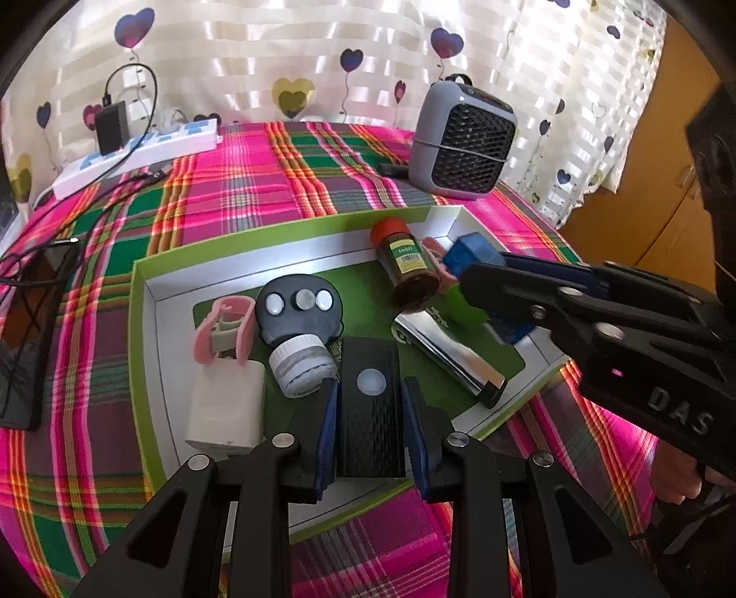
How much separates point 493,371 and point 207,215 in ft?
0.768

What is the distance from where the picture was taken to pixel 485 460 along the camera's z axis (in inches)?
2.61

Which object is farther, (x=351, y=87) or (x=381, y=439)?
(x=351, y=87)

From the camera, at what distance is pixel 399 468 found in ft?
0.316

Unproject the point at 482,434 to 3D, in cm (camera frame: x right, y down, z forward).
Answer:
(5.0, 5.3, 10.9)

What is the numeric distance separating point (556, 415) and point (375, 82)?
1.693 ft

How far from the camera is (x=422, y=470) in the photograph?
7.0cm

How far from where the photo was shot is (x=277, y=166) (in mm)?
263

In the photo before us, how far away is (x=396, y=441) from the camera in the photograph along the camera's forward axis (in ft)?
0.332

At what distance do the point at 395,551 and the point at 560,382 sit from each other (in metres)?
0.162

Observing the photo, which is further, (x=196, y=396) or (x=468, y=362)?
(x=468, y=362)

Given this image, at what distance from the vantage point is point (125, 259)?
0.490 ft

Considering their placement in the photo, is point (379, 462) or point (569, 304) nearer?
point (569, 304)

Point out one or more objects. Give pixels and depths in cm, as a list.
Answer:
- black block (372, 405): 10.7 cm
- green tray (143, 294): 11.8 cm

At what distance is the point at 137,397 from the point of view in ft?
0.262

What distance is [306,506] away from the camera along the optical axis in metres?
0.098

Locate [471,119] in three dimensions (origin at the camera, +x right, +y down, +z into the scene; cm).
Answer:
(10.1, -18.7, 21.5)

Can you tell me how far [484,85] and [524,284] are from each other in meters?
0.528
